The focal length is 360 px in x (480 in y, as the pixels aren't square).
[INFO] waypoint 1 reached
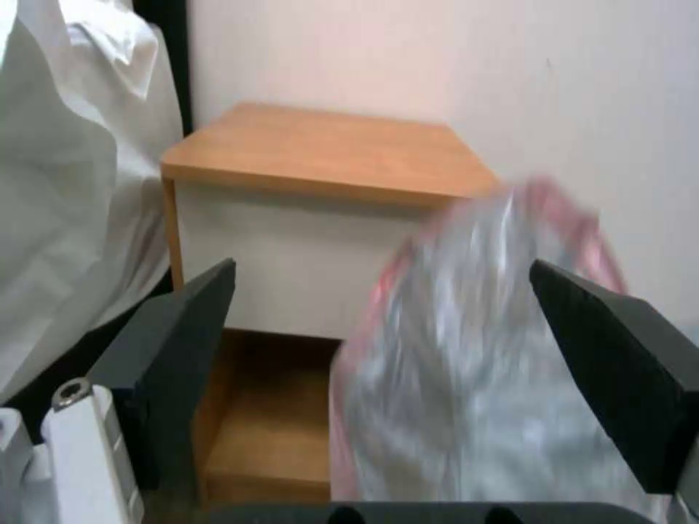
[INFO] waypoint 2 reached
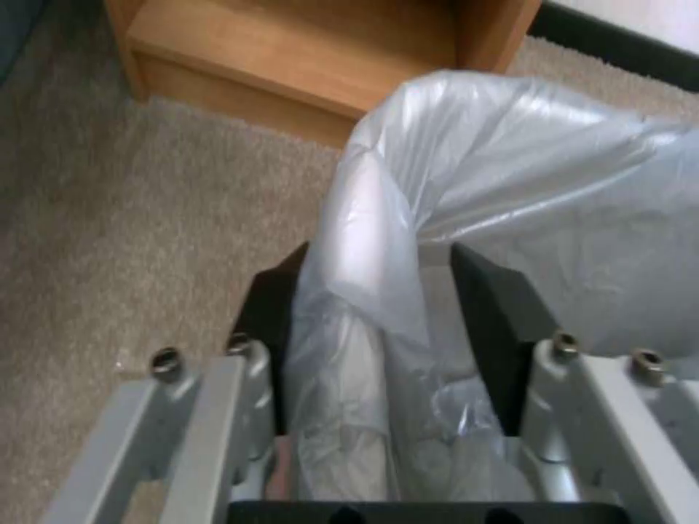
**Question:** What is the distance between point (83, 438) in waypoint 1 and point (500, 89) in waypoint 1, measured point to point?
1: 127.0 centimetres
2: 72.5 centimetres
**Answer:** 2

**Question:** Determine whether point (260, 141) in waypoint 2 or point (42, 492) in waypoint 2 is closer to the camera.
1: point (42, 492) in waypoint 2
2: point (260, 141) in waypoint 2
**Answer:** 1

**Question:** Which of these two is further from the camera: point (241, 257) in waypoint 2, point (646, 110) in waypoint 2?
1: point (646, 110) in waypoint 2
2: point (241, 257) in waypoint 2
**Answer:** 1

